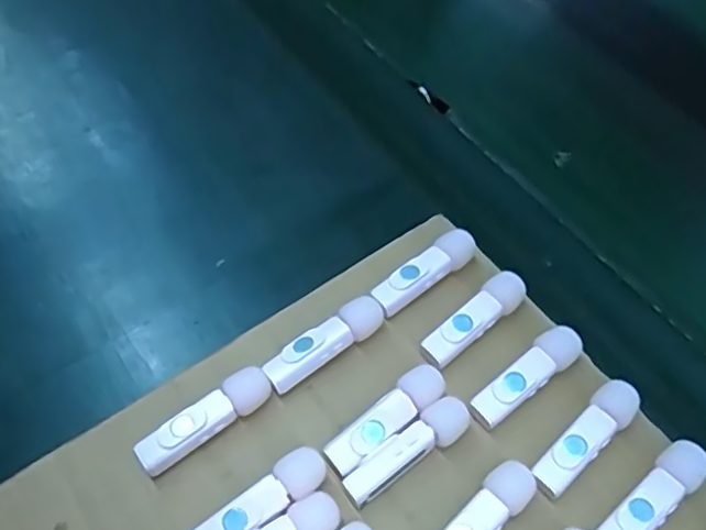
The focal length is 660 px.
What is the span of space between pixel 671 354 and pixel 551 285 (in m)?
0.08

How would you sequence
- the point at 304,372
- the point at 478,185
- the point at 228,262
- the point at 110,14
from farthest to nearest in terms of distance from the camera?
the point at 110,14 → the point at 478,185 → the point at 228,262 → the point at 304,372

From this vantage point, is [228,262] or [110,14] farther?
[110,14]

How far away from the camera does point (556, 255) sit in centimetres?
39.4

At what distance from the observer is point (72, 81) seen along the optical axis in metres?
0.46

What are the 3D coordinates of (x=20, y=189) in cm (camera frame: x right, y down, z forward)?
(-21.0, -4.8, 41.4)

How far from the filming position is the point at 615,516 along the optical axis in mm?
282

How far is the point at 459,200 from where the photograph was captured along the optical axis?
0.41 metres

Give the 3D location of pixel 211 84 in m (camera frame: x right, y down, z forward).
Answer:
(-0.098, -0.125, 0.455)

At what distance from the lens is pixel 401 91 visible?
0.48 m

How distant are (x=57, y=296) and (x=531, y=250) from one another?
275mm

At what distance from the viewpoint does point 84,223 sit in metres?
0.40

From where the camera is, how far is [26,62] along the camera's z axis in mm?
467

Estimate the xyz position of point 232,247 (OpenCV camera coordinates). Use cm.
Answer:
(-7.2, -1.0, 39.0)

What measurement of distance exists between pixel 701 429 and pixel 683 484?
64mm

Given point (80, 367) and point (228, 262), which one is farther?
point (228, 262)

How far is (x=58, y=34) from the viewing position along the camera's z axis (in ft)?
1.59

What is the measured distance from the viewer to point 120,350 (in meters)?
0.35

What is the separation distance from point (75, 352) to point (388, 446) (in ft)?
0.59

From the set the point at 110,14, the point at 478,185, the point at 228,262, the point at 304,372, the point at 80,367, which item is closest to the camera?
the point at 304,372

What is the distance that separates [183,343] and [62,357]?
0.06m

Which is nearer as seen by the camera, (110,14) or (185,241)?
(185,241)

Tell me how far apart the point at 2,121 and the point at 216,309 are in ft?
0.69
